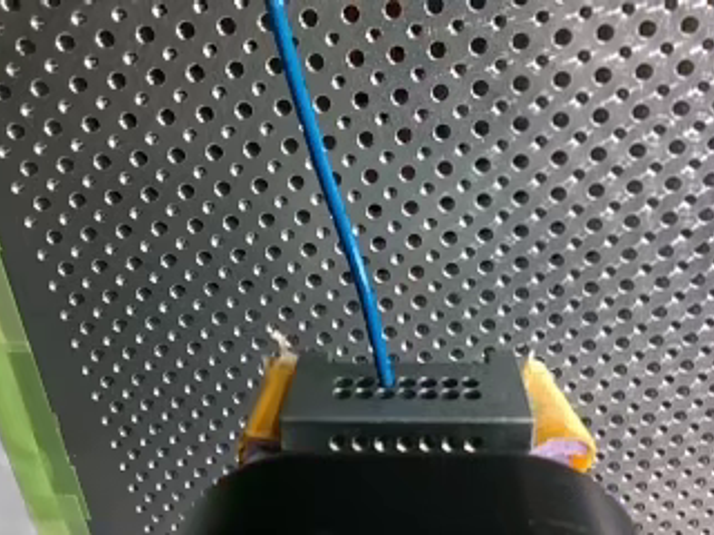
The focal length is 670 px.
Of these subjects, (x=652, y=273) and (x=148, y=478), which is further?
(x=148, y=478)

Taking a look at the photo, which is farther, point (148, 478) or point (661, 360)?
point (148, 478)

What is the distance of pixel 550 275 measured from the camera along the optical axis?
1.254 ft

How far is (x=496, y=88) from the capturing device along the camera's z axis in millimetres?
336

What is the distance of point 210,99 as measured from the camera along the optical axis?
348 millimetres

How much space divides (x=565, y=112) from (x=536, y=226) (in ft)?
0.209

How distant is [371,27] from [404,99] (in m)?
0.039

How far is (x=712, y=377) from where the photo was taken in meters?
0.408

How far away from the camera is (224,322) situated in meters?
0.411

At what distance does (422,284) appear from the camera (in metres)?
0.389

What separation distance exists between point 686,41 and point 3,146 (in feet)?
1.149

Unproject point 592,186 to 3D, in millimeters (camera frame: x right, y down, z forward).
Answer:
(128, -44, 360)

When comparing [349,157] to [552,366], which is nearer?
[349,157]

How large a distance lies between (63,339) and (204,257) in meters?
0.107

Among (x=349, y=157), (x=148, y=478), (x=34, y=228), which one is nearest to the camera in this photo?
(x=349, y=157)

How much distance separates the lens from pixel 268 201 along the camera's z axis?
0.372 m

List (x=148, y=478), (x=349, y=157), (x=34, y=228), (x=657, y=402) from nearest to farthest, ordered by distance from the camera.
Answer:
1. (x=349, y=157)
2. (x=34, y=228)
3. (x=657, y=402)
4. (x=148, y=478)

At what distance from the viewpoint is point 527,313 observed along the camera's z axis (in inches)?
15.52

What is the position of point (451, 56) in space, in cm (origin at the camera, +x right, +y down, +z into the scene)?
(4.7, -10.3, 33.1)

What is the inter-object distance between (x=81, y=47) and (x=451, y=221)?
20.6cm

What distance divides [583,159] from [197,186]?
0.206 m

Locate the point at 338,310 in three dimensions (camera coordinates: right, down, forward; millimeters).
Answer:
(-11, 26, 401)

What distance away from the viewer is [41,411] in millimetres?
449
